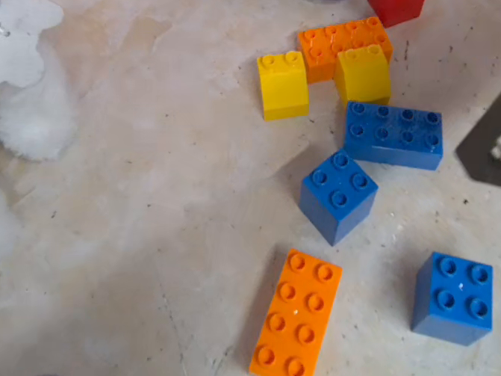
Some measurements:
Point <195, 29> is 0.0 inches above the work surface.
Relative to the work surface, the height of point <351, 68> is 1.1 inches.
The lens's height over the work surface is 11.7 inches.
